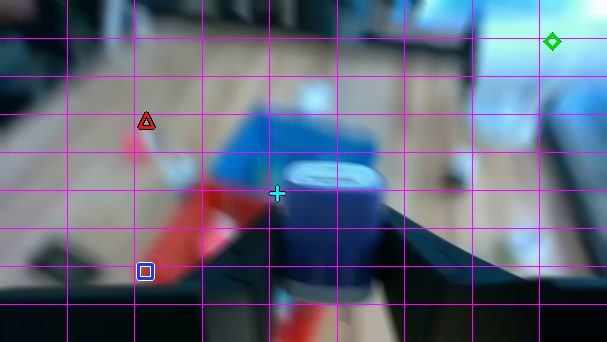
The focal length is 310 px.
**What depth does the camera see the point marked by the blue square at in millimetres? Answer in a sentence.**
Judging by eye, the point marked by the blue square is 253 millimetres from the camera.

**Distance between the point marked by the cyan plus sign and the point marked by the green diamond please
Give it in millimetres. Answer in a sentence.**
distance from the point marked by the cyan plus sign to the point marked by the green diamond is roughly 349 millimetres

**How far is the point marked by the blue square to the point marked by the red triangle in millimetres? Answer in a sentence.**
The distance from the point marked by the blue square to the point marked by the red triangle is 266 millimetres.

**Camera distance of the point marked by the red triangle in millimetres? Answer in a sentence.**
The camera sees the point marked by the red triangle at a depth of 448 millimetres.

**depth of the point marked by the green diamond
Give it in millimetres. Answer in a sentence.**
From the viewpoint of this photo, the point marked by the green diamond is 341 millimetres away.

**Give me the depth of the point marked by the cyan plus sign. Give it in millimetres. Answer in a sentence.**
The point marked by the cyan plus sign appears at a camera distance of 349 millimetres.

